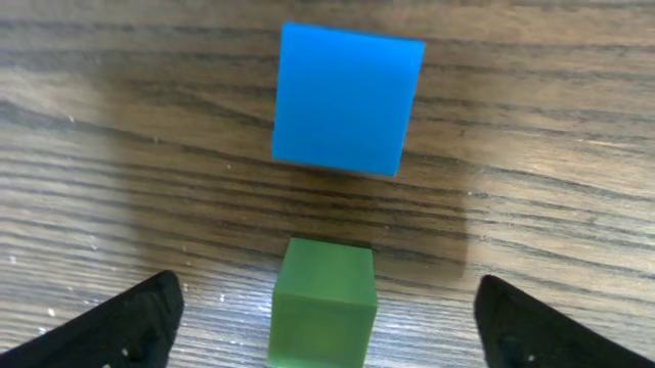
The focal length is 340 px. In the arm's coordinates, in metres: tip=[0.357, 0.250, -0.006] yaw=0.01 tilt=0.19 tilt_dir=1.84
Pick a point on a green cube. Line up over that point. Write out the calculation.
Green cube: at (322, 306)
Going straight down, the gripper lands at: (326, 290)
Offset right in the image ≈ 0.000 m
Offset up in the image ≈ 0.006 m (measured parallel to the ground, though from here the point appears below the landing spot)
Image right, in the arm's axes = (cos(yaw), sin(yaw)) = (cos(0.01), sin(0.01)) = (1.000, 0.010)
Image up, in the arm's axes = (-sin(yaw), cos(yaw)) = (-0.010, 1.000)
Move = offset right * image right + offset up * image up = 0.000 * (1.000, 0.010) + 0.006 * (-0.010, 1.000) = (0.000, 0.006) m
Target = tip + move = (0.357, 0.250) + (0.000, 0.006) = (0.357, 0.256) m
Length of the move = sqrt(0.000^2 + 0.006^2) = 0.006 m
Lined up before moving (within 0.02 m)? 0.006 < 0.02, so yes
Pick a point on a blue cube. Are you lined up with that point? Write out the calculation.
Blue cube: at (348, 97)
Going straight down, the gripper lands at: (326, 290)
Offset right in the image ≈ 0.005 m
Offset up in the image ≈ 0.056 m
Image right, in the arm's axes = (cos(yaw), sin(yaw)) = (cos(0.01), sin(0.01)) = (1.000, 0.010)
Image up, in the arm's axes = (-sin(yaw), cos(yaw)) = (-0.010, 1.000)
Move = offset right * image right + offset up * image up = 0.005 * (1.000, 0.010) + 0.056 * (-0.010, 1.000) = (0.004, 0.056) m
Target = tip + move = (0.357, 0.250) + (0.004, 0.056) = (0.361, 0.306) m
Length of the move = sqrt(0.004^2 + 0.056^2) = 0.056 m
Lined up (within 0.02 m)? 0.056 >= 0.02, so no
